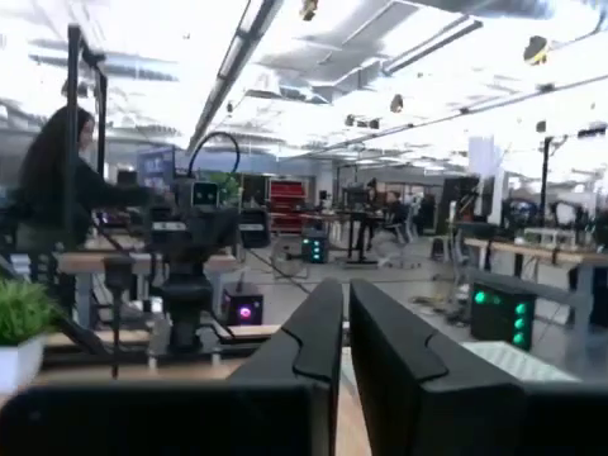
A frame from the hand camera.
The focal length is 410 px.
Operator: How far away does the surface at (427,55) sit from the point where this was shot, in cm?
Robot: 427.0
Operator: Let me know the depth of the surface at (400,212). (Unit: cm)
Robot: 544.8
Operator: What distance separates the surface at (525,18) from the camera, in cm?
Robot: 297.9
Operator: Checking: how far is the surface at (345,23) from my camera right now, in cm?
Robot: 387.5
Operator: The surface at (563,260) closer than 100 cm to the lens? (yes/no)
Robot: No
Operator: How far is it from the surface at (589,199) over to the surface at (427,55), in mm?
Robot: 2112
